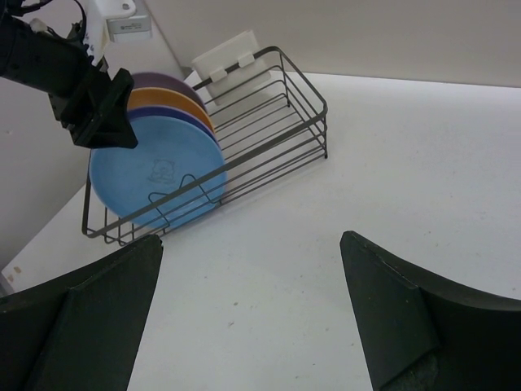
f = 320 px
If the blue plate at <174, 152> swapped spots with whatever lies at the centre of the frame, would the blue plate at <174, 152> head right or left? right
Where should a highlight box go to cover the blue plate at <174, 152>, left or right? left
